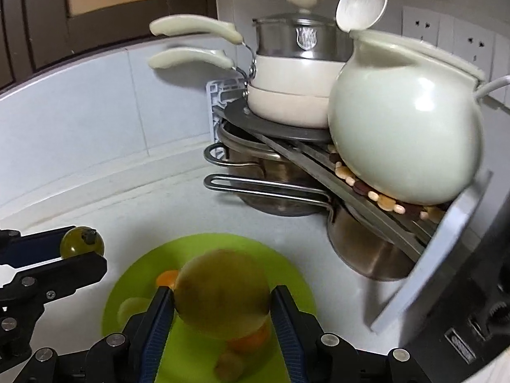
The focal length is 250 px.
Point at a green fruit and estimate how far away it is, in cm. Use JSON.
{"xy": [221, 288], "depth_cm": 10.0}
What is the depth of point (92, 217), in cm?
40.1
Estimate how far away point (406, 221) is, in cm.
16.6
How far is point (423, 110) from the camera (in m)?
0.115
